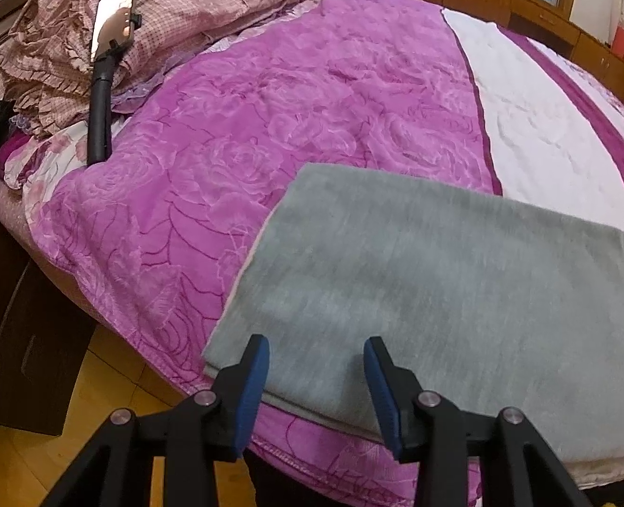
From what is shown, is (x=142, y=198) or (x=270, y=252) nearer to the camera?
(x=270, y=252)

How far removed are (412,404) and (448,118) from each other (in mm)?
287

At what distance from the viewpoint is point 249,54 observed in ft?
1.17

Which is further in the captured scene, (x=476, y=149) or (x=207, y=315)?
(x=476, y=149)

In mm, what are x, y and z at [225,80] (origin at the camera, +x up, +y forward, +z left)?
(210, 293, 104)

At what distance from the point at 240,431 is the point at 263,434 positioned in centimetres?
6.0

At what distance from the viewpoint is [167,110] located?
251mm

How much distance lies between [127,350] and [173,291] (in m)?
0.61

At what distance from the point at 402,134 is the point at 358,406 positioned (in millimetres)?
206

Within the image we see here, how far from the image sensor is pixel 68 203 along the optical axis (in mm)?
179

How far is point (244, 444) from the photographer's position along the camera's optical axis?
0.07m

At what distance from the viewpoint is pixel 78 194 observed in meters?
0.18

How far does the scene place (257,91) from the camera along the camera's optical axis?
276mm

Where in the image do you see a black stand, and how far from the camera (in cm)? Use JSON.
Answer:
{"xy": [102, 88], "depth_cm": 22.9}

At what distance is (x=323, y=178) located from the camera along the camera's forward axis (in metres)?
0.17

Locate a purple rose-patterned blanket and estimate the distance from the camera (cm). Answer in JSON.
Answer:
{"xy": [279, 103], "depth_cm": 26.0}

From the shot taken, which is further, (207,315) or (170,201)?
(170,201)

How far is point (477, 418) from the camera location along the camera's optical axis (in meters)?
0.07

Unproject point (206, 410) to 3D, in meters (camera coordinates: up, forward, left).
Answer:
(-0.043, 0.068, 0.029)

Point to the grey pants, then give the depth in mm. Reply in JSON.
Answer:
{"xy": [444, 277], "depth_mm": 144}
